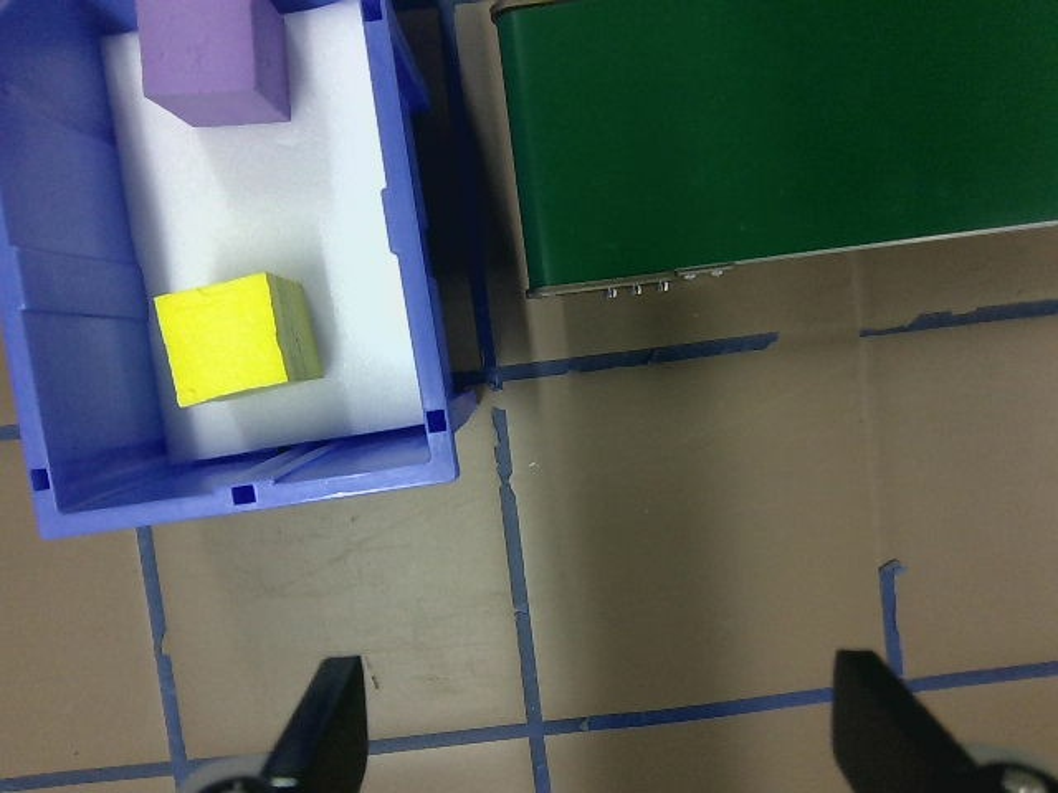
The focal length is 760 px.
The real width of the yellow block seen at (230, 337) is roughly 8.0 centimetres.
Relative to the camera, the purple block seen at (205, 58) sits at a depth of 39.8 centimetres.
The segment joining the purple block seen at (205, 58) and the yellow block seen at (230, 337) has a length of 14.6 centimetres.
